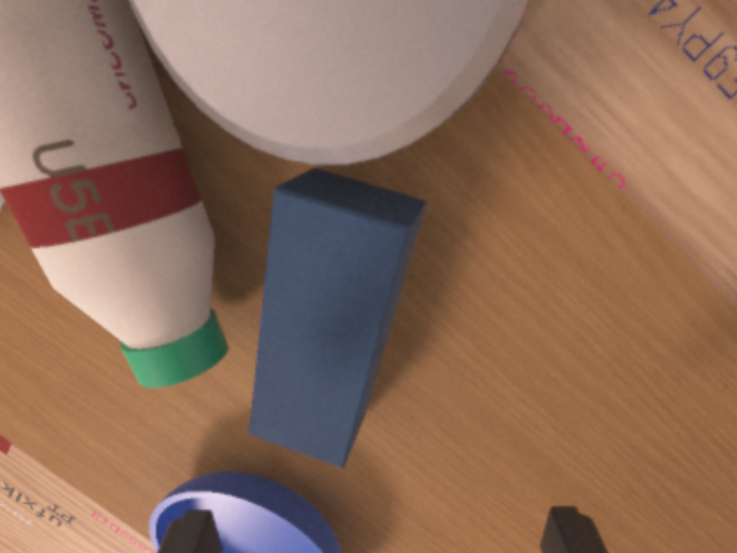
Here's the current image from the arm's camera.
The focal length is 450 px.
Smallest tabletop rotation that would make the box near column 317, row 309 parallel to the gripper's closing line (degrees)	76
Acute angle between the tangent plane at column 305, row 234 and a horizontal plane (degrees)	0
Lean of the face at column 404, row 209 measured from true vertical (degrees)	0
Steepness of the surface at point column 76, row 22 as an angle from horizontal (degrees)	66
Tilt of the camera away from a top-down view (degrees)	28
